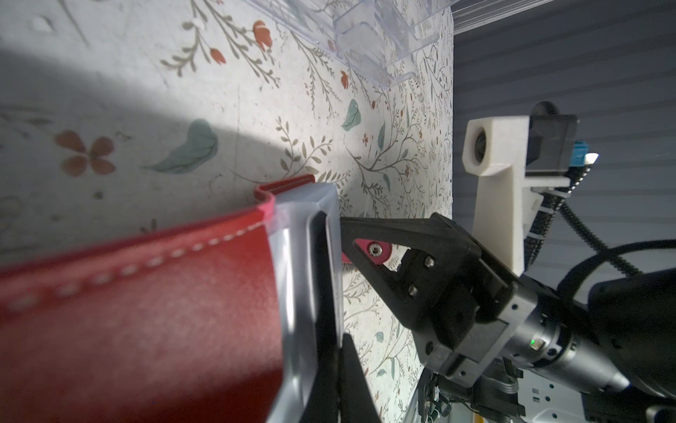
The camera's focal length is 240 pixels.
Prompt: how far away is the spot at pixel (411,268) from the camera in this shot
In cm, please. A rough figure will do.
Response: approx. 16 centimeters

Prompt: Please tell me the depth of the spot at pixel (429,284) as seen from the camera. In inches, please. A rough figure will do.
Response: approx. 6 inches

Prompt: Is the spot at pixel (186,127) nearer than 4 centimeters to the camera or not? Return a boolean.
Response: false

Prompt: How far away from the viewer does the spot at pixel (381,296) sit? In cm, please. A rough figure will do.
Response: approx. 16 centimeters

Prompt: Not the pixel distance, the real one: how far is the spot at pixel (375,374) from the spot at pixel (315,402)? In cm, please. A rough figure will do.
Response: approx. 21 centimeters

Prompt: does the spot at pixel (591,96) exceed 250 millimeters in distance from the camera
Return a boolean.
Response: true

